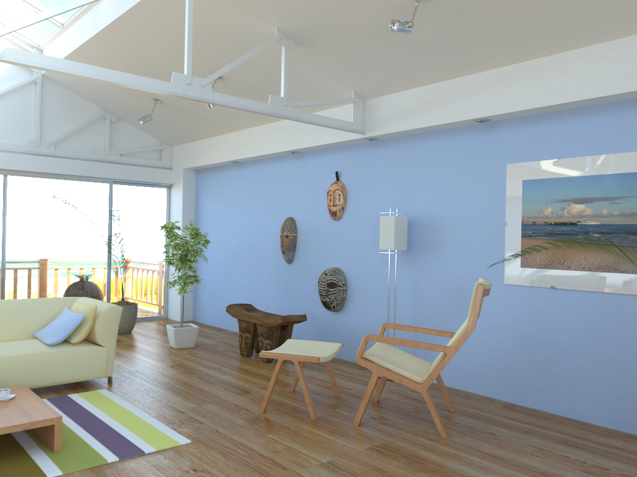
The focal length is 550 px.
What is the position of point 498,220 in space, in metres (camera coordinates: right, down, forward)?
(1.42, -0.14, 4.36)

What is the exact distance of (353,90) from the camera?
5.09 meters

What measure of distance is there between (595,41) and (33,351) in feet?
14.8

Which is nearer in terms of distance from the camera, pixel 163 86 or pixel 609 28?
pixel 609 28

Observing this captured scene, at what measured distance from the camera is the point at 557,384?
398cm

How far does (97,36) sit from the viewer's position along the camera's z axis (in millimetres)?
5594

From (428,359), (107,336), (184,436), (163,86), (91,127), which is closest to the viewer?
(184,436)

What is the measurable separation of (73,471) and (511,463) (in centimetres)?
235

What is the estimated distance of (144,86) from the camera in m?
3.78

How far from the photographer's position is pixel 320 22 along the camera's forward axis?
14.0 ft

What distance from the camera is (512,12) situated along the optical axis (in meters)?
3.57

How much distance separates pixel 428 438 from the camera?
3439 millimetres

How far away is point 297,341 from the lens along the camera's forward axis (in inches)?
171

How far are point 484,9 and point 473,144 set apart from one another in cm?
119

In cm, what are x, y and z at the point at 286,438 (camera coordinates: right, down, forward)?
(-20, 123, 339)

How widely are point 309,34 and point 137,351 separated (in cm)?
367

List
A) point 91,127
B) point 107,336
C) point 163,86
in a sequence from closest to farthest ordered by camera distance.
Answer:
point 163,86, point 107,336, point 91,127

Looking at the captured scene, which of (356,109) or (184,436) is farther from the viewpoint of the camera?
(356,109)

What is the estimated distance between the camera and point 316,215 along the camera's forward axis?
6011mm

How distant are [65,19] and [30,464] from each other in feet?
16.5

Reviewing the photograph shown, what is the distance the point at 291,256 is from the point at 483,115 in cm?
281

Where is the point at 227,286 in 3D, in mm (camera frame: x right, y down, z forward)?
(-1203, 641, 7331)
